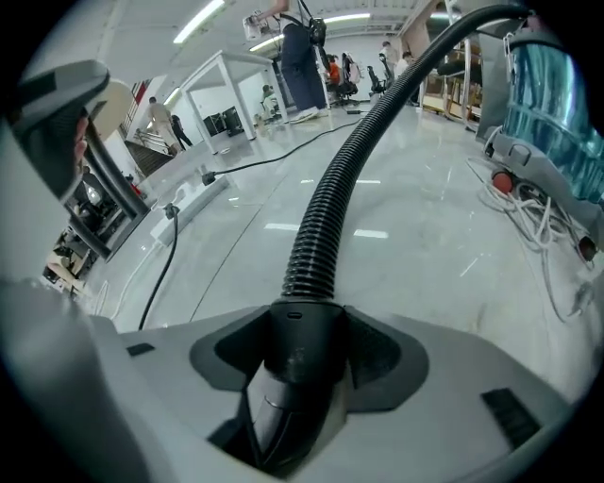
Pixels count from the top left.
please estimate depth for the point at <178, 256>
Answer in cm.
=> 20.8 cm
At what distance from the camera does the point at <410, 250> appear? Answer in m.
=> 0.125 m
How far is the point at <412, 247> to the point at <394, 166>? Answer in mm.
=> 204 mm
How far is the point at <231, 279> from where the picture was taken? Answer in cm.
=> 15.1 cm
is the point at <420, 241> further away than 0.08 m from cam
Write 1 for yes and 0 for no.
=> 1
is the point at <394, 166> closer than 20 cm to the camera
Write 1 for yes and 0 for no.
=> 0
